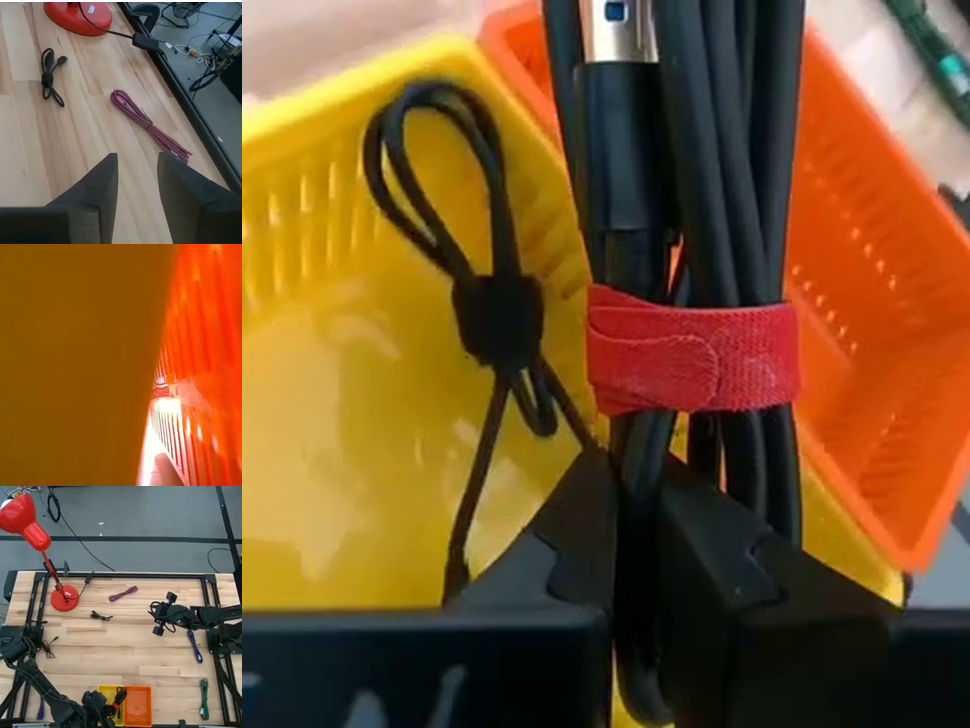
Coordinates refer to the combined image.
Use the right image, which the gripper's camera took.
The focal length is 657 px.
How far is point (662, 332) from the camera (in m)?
0.09
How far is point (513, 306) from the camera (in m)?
0.15
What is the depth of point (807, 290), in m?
0.24
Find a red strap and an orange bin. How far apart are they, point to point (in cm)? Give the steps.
Red strap: at (692, 355), depth ≈ 8.7 cm
Orange bin: at (889, 264), depth ≈ 21.9 cm
Offset in the image plane ≈ 9.7 cm
Depth offset = 21.9 - 8.7 = 13.2 cm
Distance = √(offset in the image plane² + depth offset²) = √(9.7² + 13.2²) = 16.4 cm
